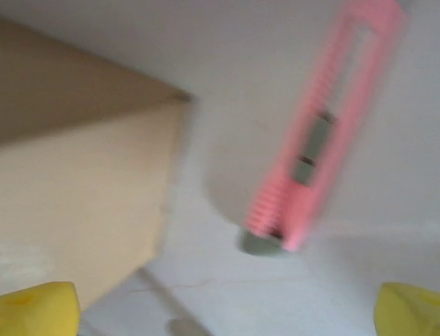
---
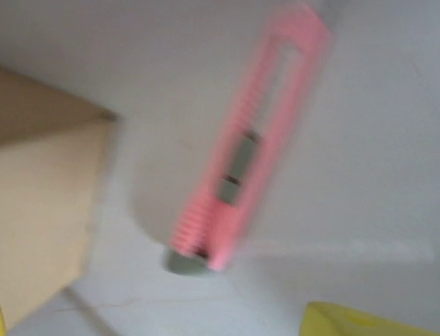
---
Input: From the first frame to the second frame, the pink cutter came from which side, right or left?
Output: right
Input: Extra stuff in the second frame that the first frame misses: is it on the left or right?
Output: right
